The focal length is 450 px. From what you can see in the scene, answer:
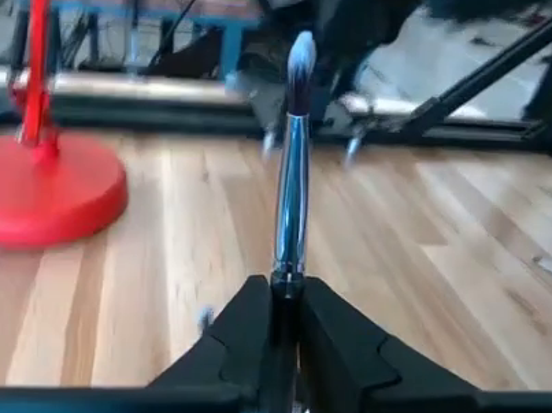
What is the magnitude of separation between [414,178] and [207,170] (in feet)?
0.78

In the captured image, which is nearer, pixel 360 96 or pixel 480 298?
pixel 480 298

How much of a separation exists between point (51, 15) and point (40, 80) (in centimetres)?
6.5

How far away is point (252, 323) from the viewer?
3.05 inches

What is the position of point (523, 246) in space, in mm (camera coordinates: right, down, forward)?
(234, 39, 431)

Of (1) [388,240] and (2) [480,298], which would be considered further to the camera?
(1) [388,240]

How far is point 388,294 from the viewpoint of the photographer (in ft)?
1.11

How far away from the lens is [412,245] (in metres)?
0.40

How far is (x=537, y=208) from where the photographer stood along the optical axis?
0.50 meters

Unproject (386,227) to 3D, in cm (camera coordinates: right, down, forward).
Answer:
(10.2, 2.0, 41.9)

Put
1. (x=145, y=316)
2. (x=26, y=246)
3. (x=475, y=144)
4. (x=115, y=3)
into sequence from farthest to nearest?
(x=115, y=3), (x=475, y=144), (x=26, y=246), (x=145, y=316)

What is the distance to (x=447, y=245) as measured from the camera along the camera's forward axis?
411mm

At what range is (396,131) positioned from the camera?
57.8cm

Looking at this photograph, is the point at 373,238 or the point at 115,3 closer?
the point at 373,238

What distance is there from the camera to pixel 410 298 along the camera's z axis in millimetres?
338

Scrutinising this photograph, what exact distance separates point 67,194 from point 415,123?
0.43 m

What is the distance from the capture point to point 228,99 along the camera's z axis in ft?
1.94

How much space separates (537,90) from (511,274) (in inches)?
15.62

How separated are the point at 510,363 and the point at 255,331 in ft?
0.94

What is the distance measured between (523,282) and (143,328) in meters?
0.31

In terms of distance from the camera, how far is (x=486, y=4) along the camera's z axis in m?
0.15

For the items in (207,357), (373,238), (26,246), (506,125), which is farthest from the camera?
(506,125)

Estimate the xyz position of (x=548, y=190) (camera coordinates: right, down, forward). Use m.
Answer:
(0.328, -0.018, 0.553)
